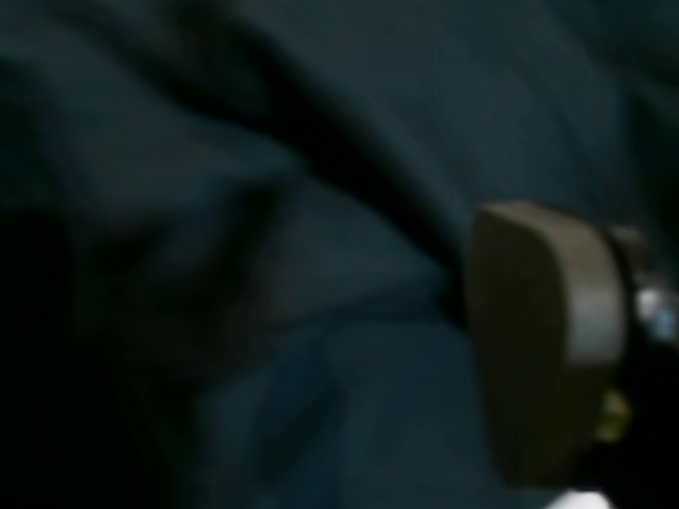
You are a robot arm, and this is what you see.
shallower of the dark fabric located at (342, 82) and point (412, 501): dark fabric located at (342, 82)
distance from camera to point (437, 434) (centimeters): 20.6
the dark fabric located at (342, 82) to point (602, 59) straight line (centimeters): 9.6
